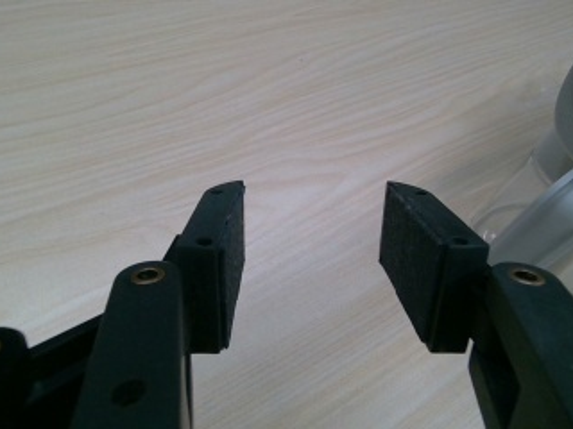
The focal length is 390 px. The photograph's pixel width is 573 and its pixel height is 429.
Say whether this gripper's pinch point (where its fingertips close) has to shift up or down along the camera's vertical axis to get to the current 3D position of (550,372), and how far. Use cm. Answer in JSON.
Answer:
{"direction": "down", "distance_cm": 1.9}

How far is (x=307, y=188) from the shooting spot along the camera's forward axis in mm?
247

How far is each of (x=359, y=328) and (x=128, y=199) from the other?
5.79 inches

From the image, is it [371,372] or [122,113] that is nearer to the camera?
[371,372]

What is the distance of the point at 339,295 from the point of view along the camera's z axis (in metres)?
0.206

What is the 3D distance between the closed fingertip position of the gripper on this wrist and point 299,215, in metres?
0.122

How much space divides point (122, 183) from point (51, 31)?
178 millimetres

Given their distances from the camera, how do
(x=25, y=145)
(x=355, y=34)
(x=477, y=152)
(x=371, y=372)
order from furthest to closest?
(x=355, y=34)
(x=477, y=152)
(x=25, y=145)
(x=371, y=372)

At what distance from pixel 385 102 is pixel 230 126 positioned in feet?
0.425

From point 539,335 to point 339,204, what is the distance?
18.6 centimetres

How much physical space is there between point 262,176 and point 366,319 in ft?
0.355

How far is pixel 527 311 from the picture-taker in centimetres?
6.4

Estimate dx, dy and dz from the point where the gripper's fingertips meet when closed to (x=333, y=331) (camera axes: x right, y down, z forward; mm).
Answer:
(13, 56, 82)

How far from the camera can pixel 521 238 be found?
0.526 ft

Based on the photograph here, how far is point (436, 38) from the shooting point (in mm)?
390

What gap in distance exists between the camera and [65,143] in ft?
0.797

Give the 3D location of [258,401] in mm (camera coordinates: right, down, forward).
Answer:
(-12, 82, 170)

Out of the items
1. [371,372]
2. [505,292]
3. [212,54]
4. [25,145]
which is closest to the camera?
[505,292]

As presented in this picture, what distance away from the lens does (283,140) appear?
0.271 metres

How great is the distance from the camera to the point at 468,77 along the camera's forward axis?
35.4 centimetres

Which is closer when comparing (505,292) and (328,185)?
(505,292)

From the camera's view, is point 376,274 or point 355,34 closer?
point 376,274

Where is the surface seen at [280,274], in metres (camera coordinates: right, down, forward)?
(-0.003, 0.032, 0.209)

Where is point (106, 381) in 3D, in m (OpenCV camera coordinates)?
(-0.024, 0.022, 0.051)

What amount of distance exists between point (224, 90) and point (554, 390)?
28.3cm

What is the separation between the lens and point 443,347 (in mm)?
87

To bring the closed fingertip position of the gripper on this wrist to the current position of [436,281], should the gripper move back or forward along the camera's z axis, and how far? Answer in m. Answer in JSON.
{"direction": "back", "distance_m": 0.030}
